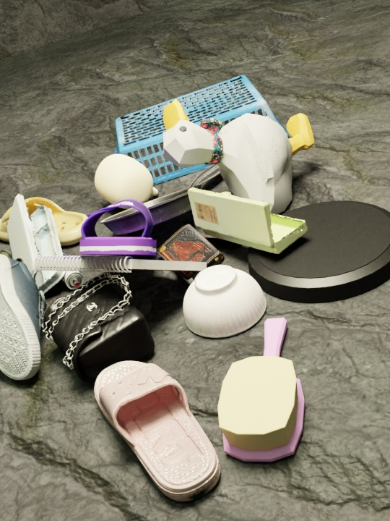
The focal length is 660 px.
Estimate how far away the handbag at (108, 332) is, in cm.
93.4
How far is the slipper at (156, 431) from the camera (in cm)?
78.3
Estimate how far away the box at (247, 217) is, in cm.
101.4
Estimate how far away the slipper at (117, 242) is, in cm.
101.4
